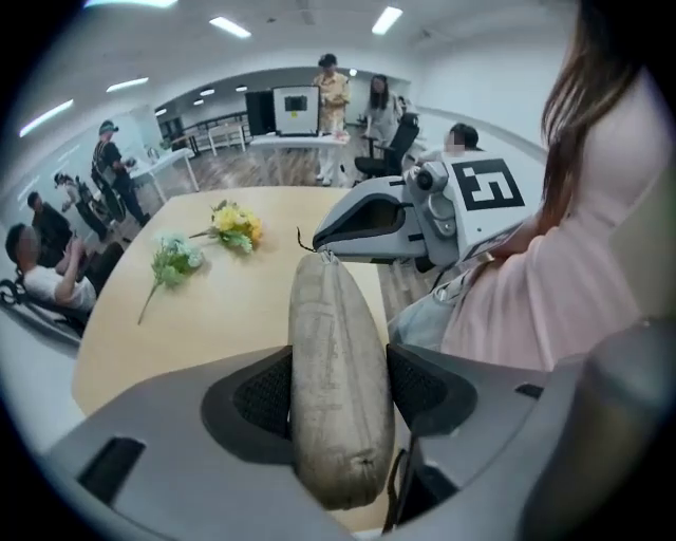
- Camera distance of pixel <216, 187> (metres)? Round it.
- 2.09 m.
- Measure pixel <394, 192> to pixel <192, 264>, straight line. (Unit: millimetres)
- 486 mm.
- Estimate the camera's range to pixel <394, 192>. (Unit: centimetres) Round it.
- 15 cm.
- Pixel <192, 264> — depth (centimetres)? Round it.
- 33 cm.
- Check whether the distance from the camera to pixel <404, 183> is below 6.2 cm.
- No.
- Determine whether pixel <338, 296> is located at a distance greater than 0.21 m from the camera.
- No.
